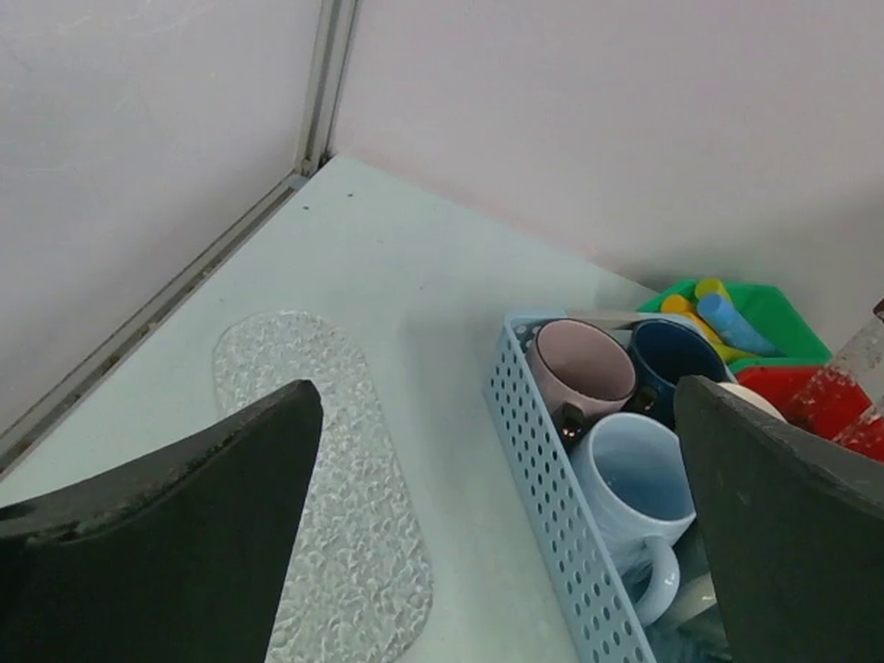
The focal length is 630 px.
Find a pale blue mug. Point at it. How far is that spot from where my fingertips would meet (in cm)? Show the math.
Where the fingertips would meet: pixel (495, 395), depth ~ 14.9 cm
Pale blue mug: pixel (627, 463), depth ~ 47.7 cm
Forward = object depth - fingertip depth = 47.7 - 14.9 = 32.8 cm
Right of the fingertips ~ 9.7 cm
Down from the fingertips ~ 9.4 cm
Straight-line distance = sqrt(forward**2 + right**2 + down**2) = sqrt(32.8**2 + 9.7**2 + 9.4**2) = 35.5 cm
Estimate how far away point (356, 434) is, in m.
0.473
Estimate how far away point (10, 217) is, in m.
0.354
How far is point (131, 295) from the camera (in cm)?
51.6
